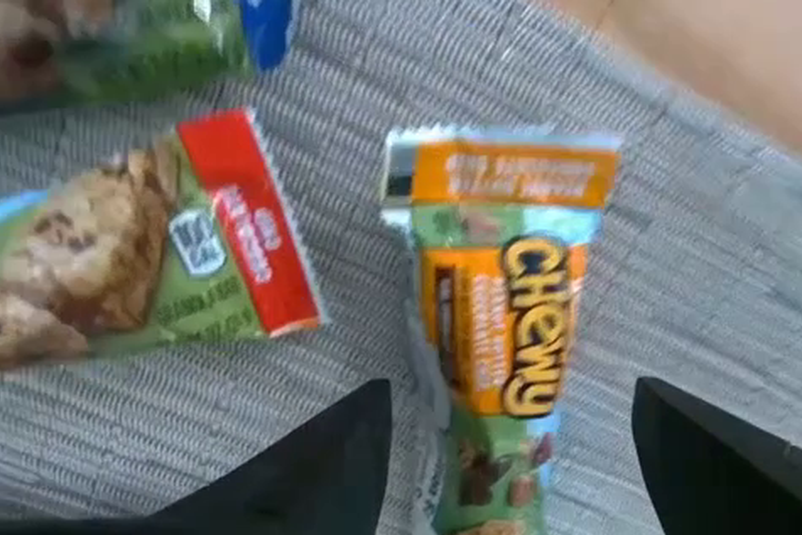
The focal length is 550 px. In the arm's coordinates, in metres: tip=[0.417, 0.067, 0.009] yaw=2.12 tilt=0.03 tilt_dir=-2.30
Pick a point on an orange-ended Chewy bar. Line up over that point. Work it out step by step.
Orange-ended Chewy bar: at (507, 321)
Spot straight below the gripper: (511, 399)
Offset right in the image ≈ -0.002 m
Offset up in the image ≈ 0.018 m
Image right, in the arm's axes = (cos(yaw), sin(yaw)) = (cos(2.12), sin(2.12)) = (-0.522, 0.853)
Image up, in the arm's axes = (-sin(yaw), cos(yaw)) = (-0.853, -0.522)
Move = offset right × image right + offset up × image up = -0.002 × (-0.522, 0.853) + 0.018 × (-0.853, -0.522) = (-0.014, -0.011) m
Target = tip + move = (0.417, 0.067) + (-0.014, -0.011) = (0.403, 0.056) m
Distance to move = √((-0.014)² + (-0.011)²) = 0.018 m
Lined up before the move (within 0.02 m)? 0.018 < 0.02, so yes
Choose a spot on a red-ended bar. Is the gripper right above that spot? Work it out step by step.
Red-ended bar: at (117, 272)
Spot straight below the gripper: (511, 399)
Offset right in the image ≈ -0.069 m
Offset up in the image ≈ 0.028 m
Image right, in the arm's axes = (cos(yaw), sin(yaw)) = (cos(2.12), sin(2.12)) = (-0.522, 0.853)
Image up, in the arm's axes = (-sin(yaw), cos(yaw)) = (-0.853, -0.522)
Move = offset right × image right + offset up × image up = -0.069 × (-0.522, 0.853) + 0.028 × (-0.853, -0.522) = (0.012, -0.073) m
Target = tip + move = (0.417, 0.067) + (0.012, -0.073) = (0.429, -0.006) m
Distance to move = √(0.012² + (-0.073)²) = 0.074 m
Lined up (within 0.02 m)? 0.074 ≥ 0.02, so no
